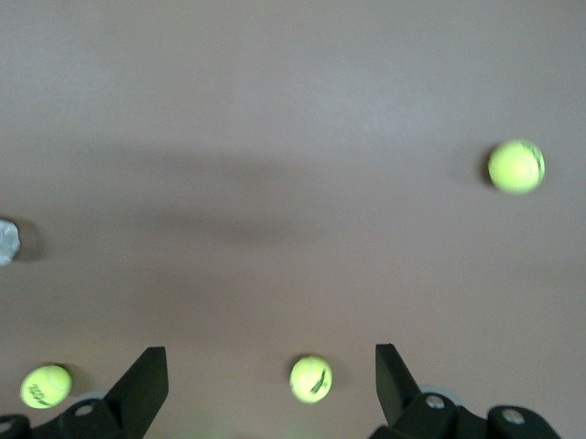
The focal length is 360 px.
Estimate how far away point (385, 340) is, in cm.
60.4
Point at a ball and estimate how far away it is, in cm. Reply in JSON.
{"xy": [515, 162], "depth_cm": 47.0}
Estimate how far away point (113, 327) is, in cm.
62.2
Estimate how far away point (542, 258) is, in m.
0.552
